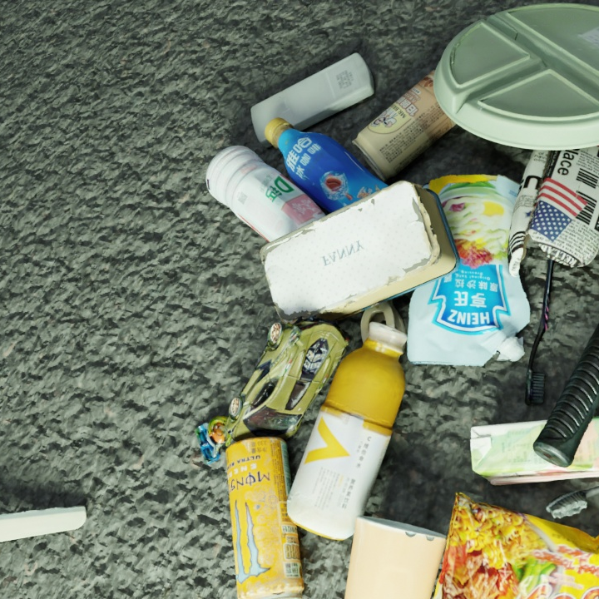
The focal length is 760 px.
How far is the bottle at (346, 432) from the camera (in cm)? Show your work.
Opposite edges: (392, 325), (313, 534)
Physical size ≈ 19.9 cm
Apparent size = √((392 − 313)² + (534 − 325)²) = 223 px
Depth = focal length × physical size / apparent size = 760 × 19.9 / 223 = 67.8 cm
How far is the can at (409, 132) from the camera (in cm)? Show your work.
Opposite edges: (352, 143), (433, 75)
Physical size ≈ 11.1 cm
Apparent size = √((433 − 352)² + (143 − 75)²) = 106 px
Depth = focal length × physical size / apparent size = 760 × 11.1 / 106 = 79.6 cm
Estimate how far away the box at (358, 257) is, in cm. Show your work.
Opposite edges: (271, 298), (444, 217)
Physical size ≈ 17.4 cm
Apparent size = √((444 − 271)² + (298 − 217)²) = 191 px
Depth = focal length × physical size / apparent size = 760 × 17.4 / 191 = 69.2 cm
